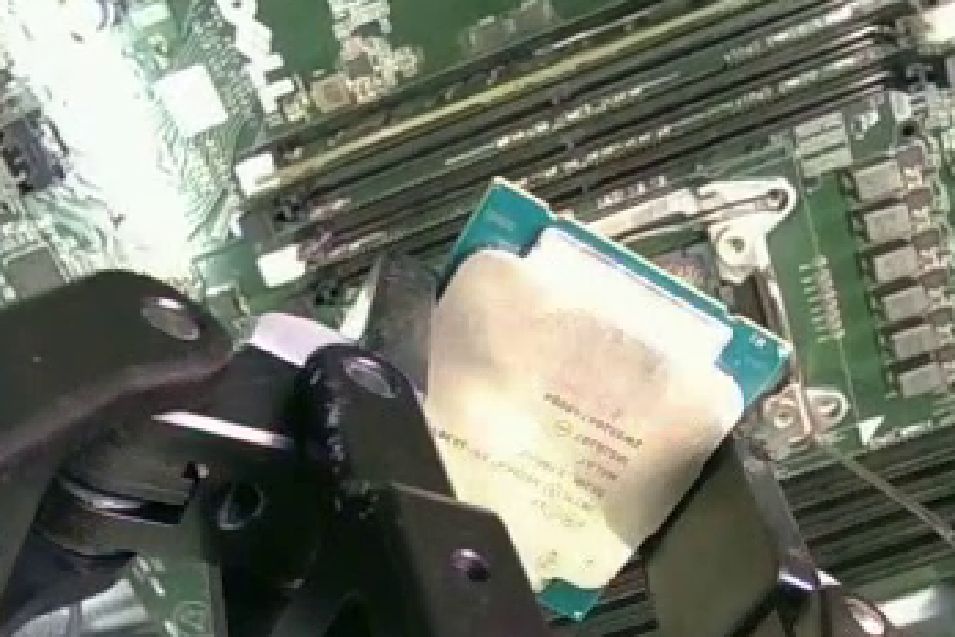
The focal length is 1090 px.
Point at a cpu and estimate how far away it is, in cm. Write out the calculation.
Pixel: (588, 429)
Endpoints: (433, 320), (687, 489)
Span in the image = √((687 - 433)² + (489 - 320)²) = 305 px
Physical span ≈ 4.2 cm
Depth = focal length · physical span / span in the image = 1090 · 4.2 / 305 = 15.0 cm
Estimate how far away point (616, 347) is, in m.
0.139
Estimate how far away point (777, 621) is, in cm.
12.4
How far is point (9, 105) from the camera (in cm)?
24.2
